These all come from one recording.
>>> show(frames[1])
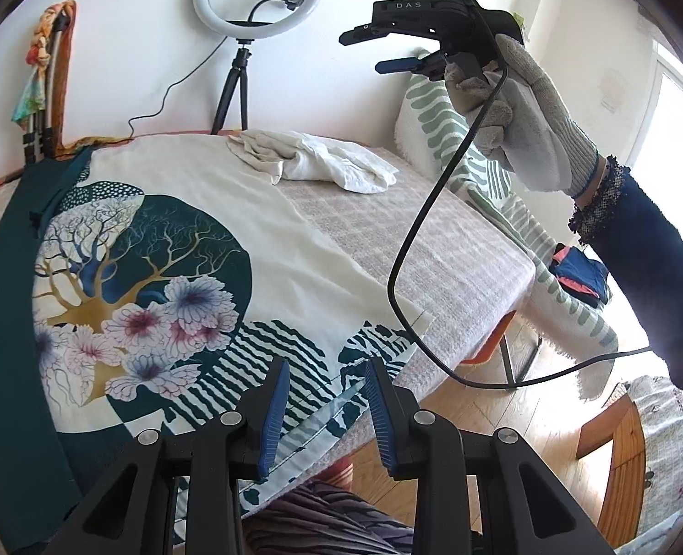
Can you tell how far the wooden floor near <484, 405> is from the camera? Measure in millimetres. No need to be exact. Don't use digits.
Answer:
Six hundred seventy-eight millimetres
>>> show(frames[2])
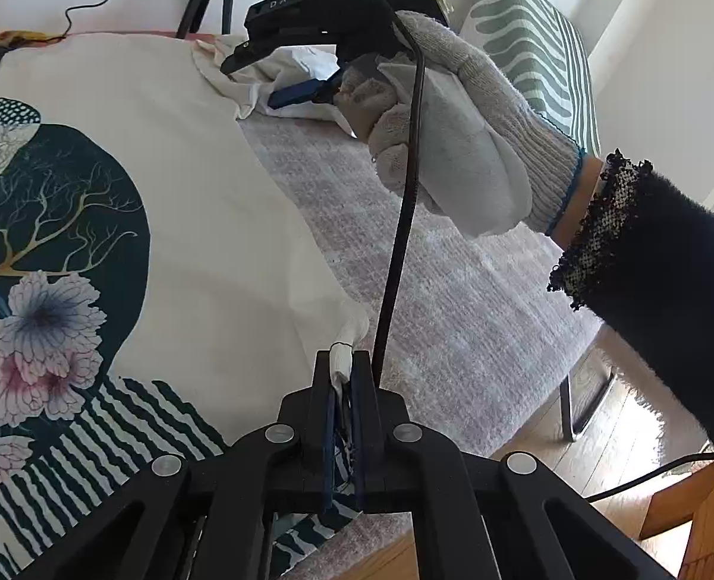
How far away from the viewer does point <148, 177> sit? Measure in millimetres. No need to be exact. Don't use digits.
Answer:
One hundred ninety-three millimetres
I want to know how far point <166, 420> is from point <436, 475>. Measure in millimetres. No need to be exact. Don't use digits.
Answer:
One hundred one millimetres
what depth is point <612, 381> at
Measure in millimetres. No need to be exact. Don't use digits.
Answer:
Nine hundred twenty-eight millimetres
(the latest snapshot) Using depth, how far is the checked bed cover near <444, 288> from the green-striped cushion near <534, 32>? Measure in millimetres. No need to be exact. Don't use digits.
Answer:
Seven hundred twenty millimetres
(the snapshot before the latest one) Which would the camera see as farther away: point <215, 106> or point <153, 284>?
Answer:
Point <215, 106>
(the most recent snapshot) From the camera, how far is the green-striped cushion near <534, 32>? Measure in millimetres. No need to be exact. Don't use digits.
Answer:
Five hundred seventy-six millimetres
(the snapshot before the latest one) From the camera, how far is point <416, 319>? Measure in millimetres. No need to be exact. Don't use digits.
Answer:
Two hundred fifty-two millimetres
